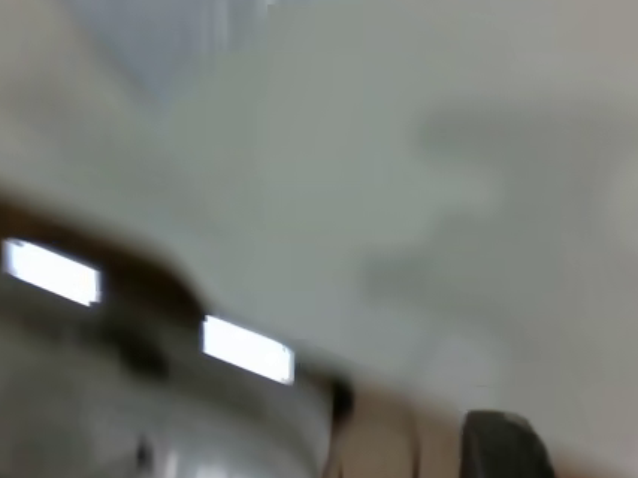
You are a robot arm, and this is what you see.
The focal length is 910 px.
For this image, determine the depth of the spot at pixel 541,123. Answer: 48.3 centimeters
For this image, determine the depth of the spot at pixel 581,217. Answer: 48.7 centimeters
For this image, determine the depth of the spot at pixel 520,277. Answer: 49.3 centimeters
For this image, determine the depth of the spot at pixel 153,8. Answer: 49.3 centimeters
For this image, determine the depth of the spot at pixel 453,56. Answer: 48.3 centimeters
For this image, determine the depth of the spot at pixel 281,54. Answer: 49.0 centimeters
